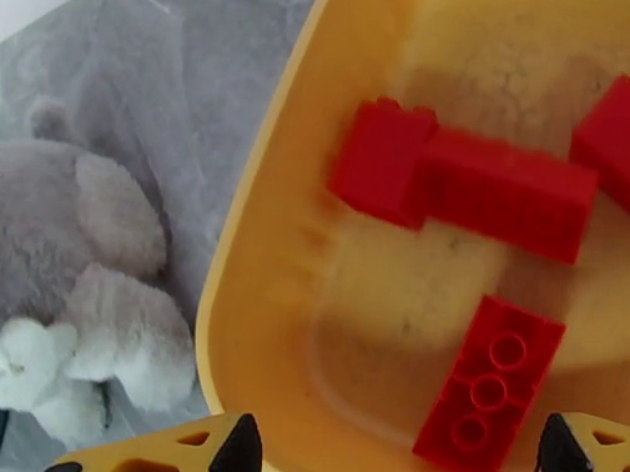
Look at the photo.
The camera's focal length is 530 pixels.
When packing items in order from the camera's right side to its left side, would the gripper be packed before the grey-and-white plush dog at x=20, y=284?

Yes.

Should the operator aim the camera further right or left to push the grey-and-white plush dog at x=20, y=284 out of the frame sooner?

Right.

